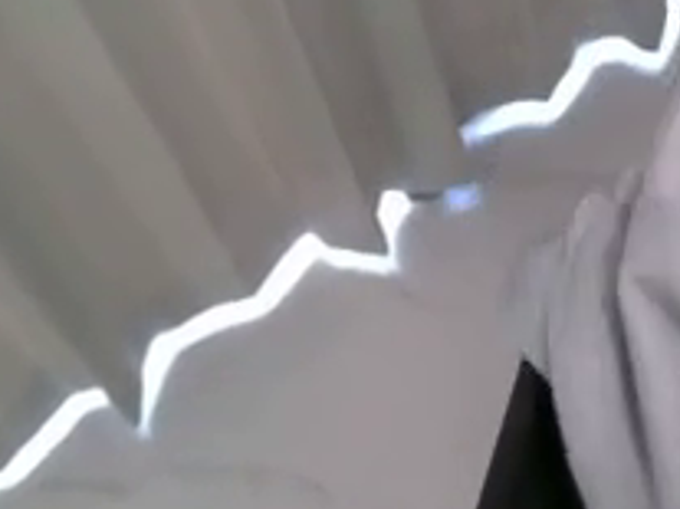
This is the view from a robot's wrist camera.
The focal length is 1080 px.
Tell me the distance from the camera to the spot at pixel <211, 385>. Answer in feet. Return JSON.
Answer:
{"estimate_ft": 5.1}
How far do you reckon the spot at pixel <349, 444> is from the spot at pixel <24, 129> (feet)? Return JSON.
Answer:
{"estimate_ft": 1.8}
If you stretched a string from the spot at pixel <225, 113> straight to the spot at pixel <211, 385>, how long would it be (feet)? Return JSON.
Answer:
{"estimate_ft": 1.3}
